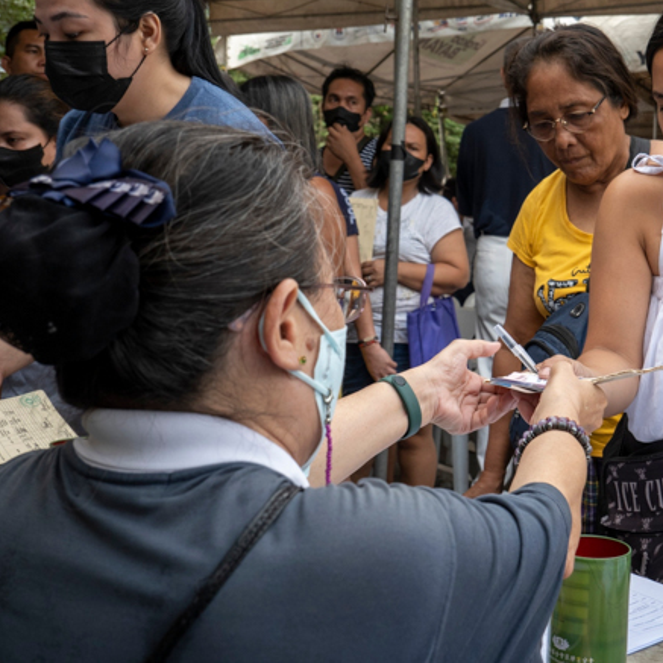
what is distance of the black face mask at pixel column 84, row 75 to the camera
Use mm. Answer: 1648 millimetres
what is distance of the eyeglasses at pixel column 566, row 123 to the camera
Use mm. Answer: 1829 millimetres
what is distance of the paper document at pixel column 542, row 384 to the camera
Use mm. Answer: 1254 millimetres
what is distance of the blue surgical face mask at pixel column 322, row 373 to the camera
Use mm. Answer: 1025 millimetres
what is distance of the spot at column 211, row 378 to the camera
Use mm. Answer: 952 millimetres
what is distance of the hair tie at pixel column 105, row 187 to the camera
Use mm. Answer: 891 millimetres
